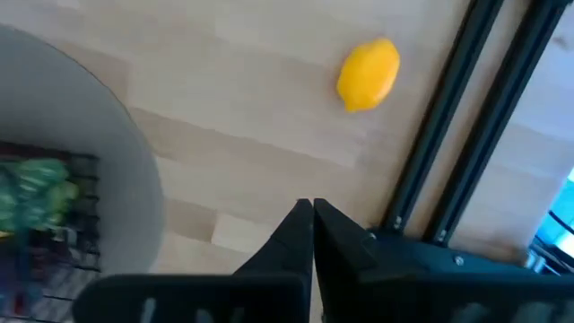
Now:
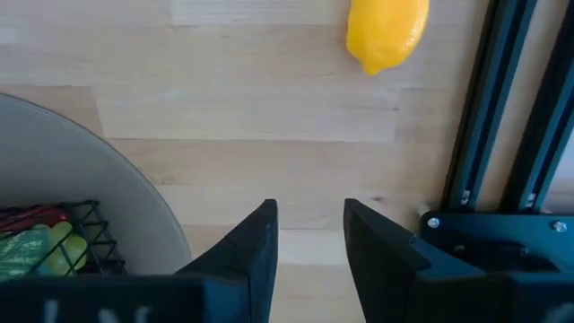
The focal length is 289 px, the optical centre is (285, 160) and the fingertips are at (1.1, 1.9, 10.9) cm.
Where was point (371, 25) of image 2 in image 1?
[355, 77]
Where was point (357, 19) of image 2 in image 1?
[347, 70]
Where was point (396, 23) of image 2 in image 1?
[372, 80]
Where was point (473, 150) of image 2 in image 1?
[409, 187]
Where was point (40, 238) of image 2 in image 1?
[56, 168]
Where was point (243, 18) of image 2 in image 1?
[267, 45]
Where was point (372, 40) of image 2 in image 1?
[355, 87]
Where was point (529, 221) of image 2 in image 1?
[438, 251]
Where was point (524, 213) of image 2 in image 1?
[436, 244]
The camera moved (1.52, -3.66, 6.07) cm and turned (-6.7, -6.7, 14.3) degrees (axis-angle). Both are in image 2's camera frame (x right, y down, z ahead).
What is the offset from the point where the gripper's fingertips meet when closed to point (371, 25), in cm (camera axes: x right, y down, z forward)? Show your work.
Same point in image 1: (355, 77)
Lens distortion: small
Corrected for the turn = (355, 77) rotated by (6.7, 6.7, -14.3) degrees = (367, 15)
Shift in y = 15 − 25 = -10 px
Pixels from centre = 15 − 160 = -145 px
Depth = (focal length × move down − pixels from centre × move ahead) / shift = (289 × (-3.66) − (-145) × 6.07) / (-10) = (-1057.74 − (-880.15)) / (-10) = -177.59 / (-10) = 17.8 cm
Right of the camera = (x − centre x) × depth / focal length = (371 − 285) × 17.8 / 289 = 5.3 cm
Down from the camera = (y − centre y) × depth / focal length = (25 − 160) × 17.8 / 289 = -8.3 cm
Offset = (right, down, depth) − fingertips = (5.3, -8.3, 17.8) − (1.1, 1.9, 10.9) = (4.2, -10.2, 6.9) cm
Between the fingers? no
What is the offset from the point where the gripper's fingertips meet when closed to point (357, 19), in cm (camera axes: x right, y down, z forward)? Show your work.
Same point in image 1: (347, 70)
Lens distortion: small
Corrected for the turn = (347, 70) rotated by (6.7, 6.7, -14.3) degrees = (356, 10)
Shift in y = 10 − 19 = -9 px, too small to triangulate
Depth ≈ 18.9 cm
Right of the camera = (x − centre x) × depth / focal length = (357 − 285) × 18.9 / 289 = 4.7 cm
Down from the camera = (y − centre y) × depth / focal length = (19 − 160) × 18.9 / 289 = -9.2 cm
Offset = (right, down, depth) − fingertips = (4.7, -9.2, 18.9) − (1.1, 1.9, 10.9) = (3.6, -11.1, 8.0) cm
Between the fingers? no
